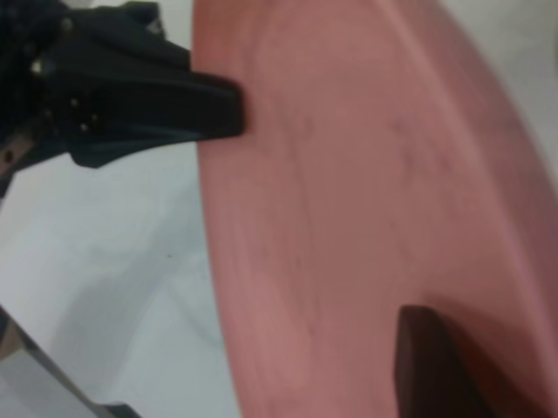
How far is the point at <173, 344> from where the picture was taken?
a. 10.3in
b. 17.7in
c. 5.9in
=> b
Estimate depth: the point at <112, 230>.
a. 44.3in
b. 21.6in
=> b
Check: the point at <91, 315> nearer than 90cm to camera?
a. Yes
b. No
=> a
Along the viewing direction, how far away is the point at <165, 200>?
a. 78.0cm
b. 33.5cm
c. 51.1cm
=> c
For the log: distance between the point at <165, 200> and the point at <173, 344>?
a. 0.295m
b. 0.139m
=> b
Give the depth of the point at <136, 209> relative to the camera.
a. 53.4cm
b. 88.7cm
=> a
